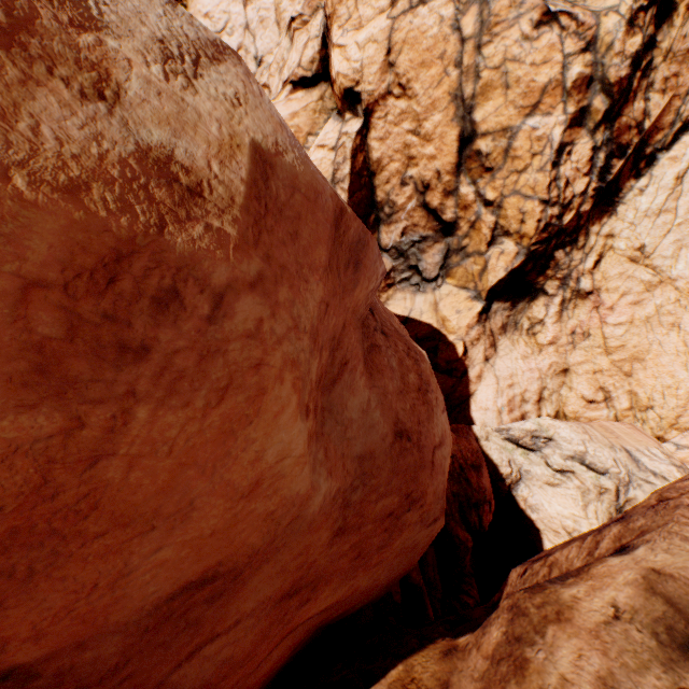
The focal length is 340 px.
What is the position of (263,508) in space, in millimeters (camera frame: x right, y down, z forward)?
(-614, 1240, 2602)

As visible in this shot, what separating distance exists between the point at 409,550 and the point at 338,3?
2603 cm

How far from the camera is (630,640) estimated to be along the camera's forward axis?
406cm

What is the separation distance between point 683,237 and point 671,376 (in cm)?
716

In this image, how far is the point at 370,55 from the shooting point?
58.0ft

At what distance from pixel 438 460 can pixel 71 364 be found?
548cm

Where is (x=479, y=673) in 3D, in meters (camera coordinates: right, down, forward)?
(1.71, 4.16, 4.36)

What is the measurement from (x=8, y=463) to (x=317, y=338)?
1977 mm

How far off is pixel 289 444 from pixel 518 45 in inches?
788

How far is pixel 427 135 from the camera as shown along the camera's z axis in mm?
18000

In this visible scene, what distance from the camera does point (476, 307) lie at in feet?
64.9

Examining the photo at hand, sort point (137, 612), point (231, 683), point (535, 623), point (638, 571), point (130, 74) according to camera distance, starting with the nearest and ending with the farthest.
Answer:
point (130, 74)
point (137, 612)
point (231, 683)
point (535, 623)
point (638, 571)

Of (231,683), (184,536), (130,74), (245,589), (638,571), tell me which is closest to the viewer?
(130,74)

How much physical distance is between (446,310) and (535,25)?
12979mm

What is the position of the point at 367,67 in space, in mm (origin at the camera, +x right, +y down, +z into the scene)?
(1201, -14384, 17875)

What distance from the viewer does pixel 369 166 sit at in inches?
781

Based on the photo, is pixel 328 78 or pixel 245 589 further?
pixel 328 78

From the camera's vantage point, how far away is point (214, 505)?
7.06ft

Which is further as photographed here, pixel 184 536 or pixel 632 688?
pixel 632 688

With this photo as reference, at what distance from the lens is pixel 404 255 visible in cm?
2186

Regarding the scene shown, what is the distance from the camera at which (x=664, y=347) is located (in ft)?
59.8

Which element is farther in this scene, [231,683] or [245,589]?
[231,683]

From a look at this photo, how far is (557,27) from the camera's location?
47.0 ft
